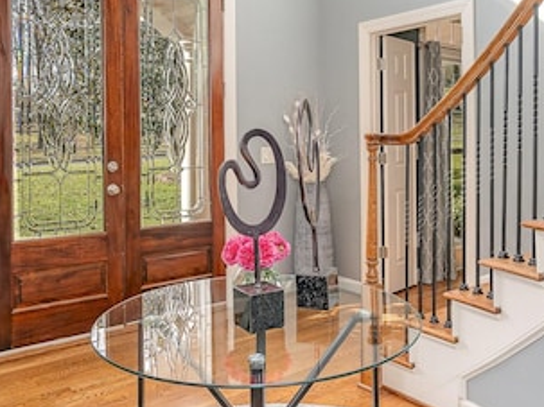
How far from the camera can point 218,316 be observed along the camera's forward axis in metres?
1.98

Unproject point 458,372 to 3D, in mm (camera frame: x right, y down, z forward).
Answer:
(780, 695, 2310)

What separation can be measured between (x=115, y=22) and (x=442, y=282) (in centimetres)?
336

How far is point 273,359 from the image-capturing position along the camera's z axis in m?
1.58

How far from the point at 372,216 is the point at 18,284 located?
79.5 inches

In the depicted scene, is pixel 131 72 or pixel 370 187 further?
pixel 131 72

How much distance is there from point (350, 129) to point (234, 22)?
120cm

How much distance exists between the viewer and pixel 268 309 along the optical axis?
5.66 feet

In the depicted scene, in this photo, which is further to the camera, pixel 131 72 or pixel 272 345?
pixel 131 72

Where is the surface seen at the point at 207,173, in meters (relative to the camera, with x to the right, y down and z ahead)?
(-0.45, -0.22, 3.89)

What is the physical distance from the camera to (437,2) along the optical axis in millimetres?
3550

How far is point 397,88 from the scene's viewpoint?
427 cm

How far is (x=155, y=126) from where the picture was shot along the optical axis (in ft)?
11.9

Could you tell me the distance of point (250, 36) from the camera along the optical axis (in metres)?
4.03

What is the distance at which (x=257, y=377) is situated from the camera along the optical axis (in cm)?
144

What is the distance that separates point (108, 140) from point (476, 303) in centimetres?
232

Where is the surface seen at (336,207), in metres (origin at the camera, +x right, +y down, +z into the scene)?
(0.53, 0.02, 4.45)

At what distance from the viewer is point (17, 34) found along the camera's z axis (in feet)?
10.1

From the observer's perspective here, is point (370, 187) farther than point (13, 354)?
No

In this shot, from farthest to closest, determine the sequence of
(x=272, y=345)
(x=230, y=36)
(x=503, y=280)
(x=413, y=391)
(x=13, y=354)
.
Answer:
(x=230, y=36)
(x=13, y=354)
(x=413, y=391)
(x=503, y=280)
(x=272, y=345)

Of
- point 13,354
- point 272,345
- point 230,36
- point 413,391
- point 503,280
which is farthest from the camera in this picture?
point 230,36

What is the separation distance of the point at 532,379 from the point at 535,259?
428mm

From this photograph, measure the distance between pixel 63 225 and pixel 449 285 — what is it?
2571 millimetres
